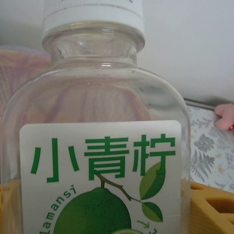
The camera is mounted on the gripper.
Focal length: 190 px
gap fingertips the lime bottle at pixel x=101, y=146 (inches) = 1.7
